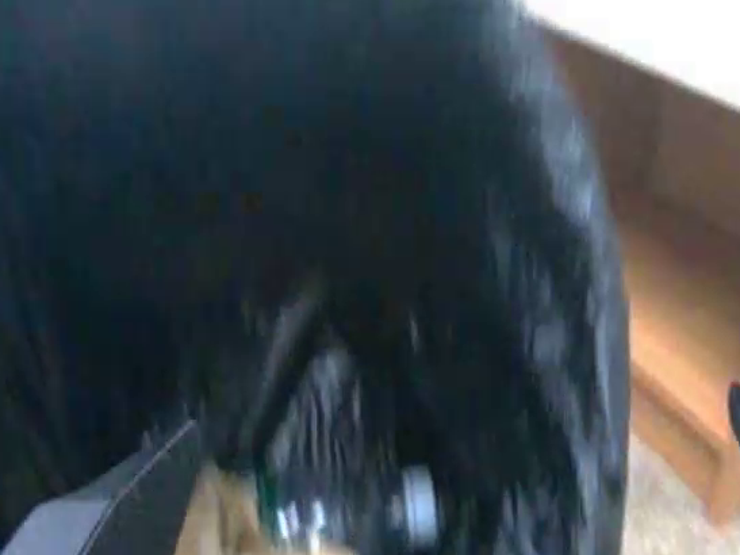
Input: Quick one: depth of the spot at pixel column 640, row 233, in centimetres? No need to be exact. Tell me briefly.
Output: 83 centimetres from the camera.
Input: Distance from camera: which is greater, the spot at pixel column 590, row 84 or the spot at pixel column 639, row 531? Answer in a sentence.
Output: The more distant is the spot at pixel column 590, row 84.
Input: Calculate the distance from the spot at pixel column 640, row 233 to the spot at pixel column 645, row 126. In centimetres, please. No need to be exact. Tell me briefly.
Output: Approximately 14 centimetres.
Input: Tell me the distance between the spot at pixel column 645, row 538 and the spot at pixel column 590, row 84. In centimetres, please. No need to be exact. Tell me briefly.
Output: Around 43 centimetres, point to point.
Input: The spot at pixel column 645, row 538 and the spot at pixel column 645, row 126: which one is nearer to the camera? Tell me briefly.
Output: The spot at pixel column 645, row 538.
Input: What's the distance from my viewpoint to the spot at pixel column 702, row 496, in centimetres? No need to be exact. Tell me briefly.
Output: 59 centimetres or so.
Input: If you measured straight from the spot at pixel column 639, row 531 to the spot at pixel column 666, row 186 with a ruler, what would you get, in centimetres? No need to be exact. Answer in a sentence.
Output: They're about 44 centimetres apart.
